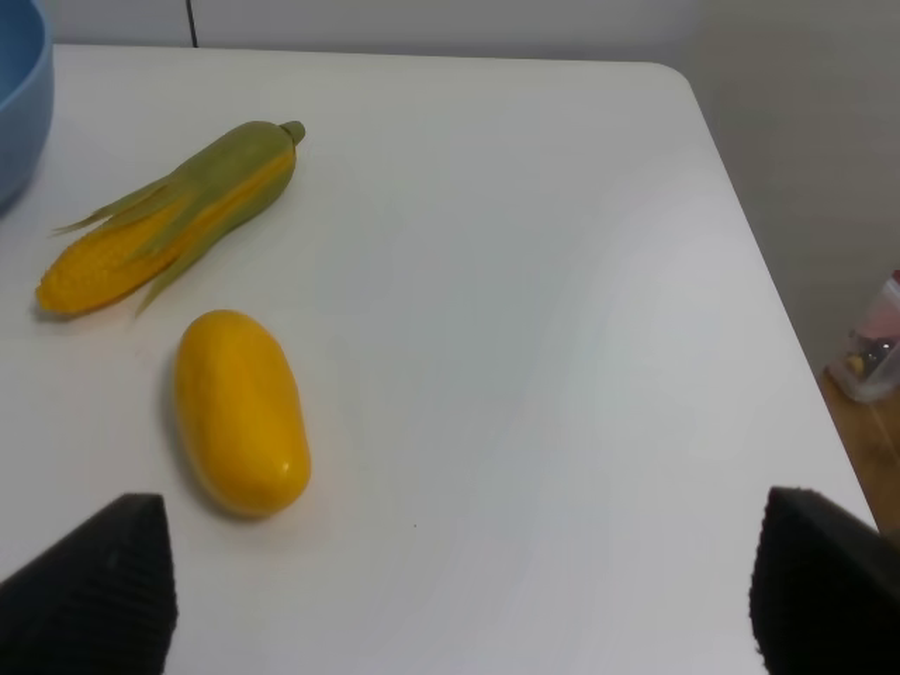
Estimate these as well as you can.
The off-center distance of the mango from the gripper centerline is ten centimetres to the left.
The remaining forward travel before the fingers are even with the mango is twenty-four centimetres.
